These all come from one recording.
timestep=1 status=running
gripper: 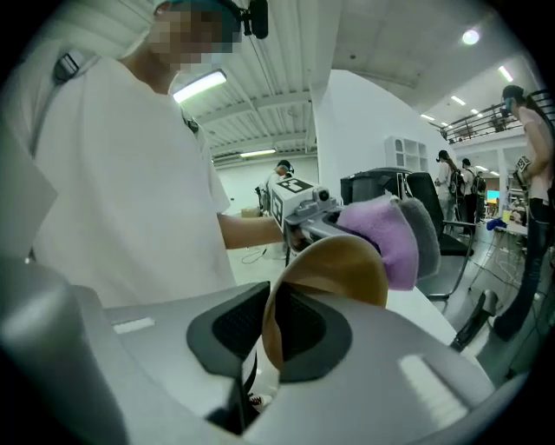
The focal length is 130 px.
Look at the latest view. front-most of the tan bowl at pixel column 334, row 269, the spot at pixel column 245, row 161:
the tan bowl at pixel column 334, row 269
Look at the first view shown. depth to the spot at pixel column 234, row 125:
2.77 m
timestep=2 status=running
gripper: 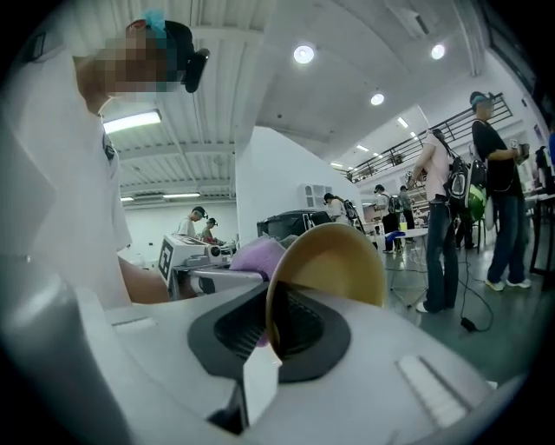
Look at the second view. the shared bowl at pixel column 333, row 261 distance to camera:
0.12 m
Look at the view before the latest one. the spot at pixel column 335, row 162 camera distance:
1.50 m
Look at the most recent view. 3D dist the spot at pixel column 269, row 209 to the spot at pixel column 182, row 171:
2.52 m
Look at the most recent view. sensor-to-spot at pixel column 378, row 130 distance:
4.33 m
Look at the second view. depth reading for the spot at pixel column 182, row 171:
2.92 m
